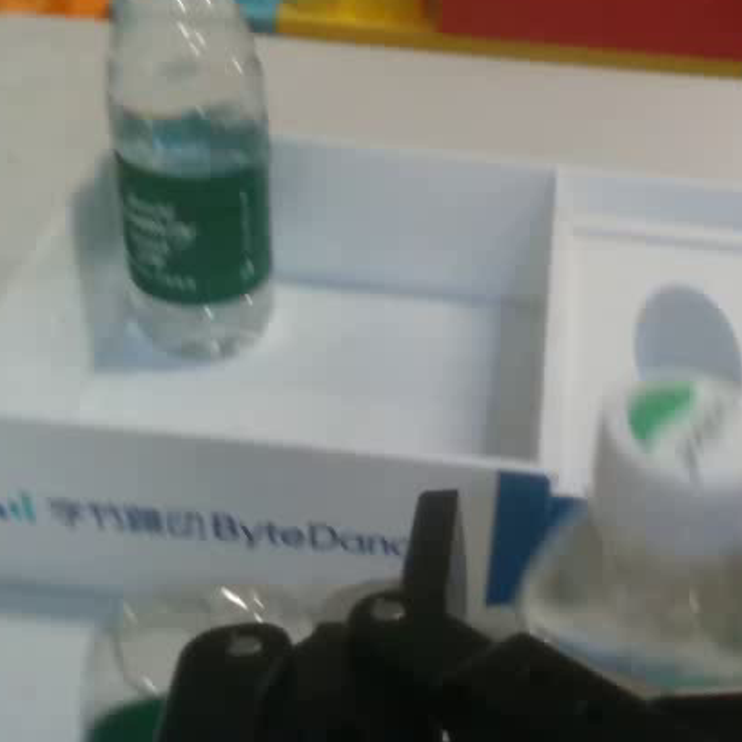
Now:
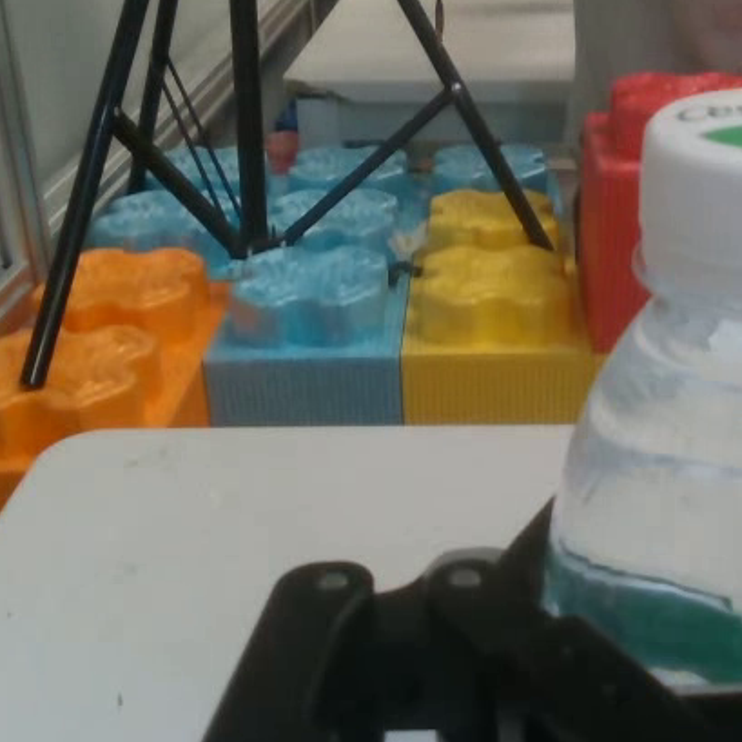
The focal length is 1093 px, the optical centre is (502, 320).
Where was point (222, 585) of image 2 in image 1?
[91, 112]
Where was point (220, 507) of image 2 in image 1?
[96, 70]
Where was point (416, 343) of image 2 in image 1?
[290, 11]
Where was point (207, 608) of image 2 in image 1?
[80, 123]
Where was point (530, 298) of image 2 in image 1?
out of view
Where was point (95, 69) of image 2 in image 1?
out of view
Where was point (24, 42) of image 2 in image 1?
out of view
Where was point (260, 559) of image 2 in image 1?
hidden
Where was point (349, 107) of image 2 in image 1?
out of view
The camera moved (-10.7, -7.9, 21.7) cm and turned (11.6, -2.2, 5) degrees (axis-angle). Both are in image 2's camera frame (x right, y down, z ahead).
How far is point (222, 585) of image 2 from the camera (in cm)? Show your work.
Match in image 1: (91, 112)
Lens distortion: small
With the camera's turn undone = (91, 112) rotated by (-11.6, 2.2, -5) degrees = (137, 370)
Parallax in y = 370 − 585 = -215 px
Pixels from centre = 370 − 320 = 50 px
Depth = (focal length × move down − pixels from centre × move ahead) / parallax = (1093 × (-7.9) − 50 × 21.7) / (-215) = (-8634.7 − 1085) / (-215) = -9719.7 / (-215) = 45.2 cm
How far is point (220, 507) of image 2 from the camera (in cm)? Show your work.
Match in image 1: (96, 70)
Lens distortion: small
With the camera's turn undone = (96, 70) rotated by (-11.6, 2.2, -5) degrees = (141, 330)
Parallax in y = 330 − 507 = -177 px
Pixels from centre = 330 − 320 = 10 px
Depth = (focal length × move down − pixels from centre × move ahead) / parallax = (1093 × (-7.9) − 10 × 21.7) / (-177) = (-8634.7 − 217) / (-177) = -8851.7 / (-177) = 50.0 cm
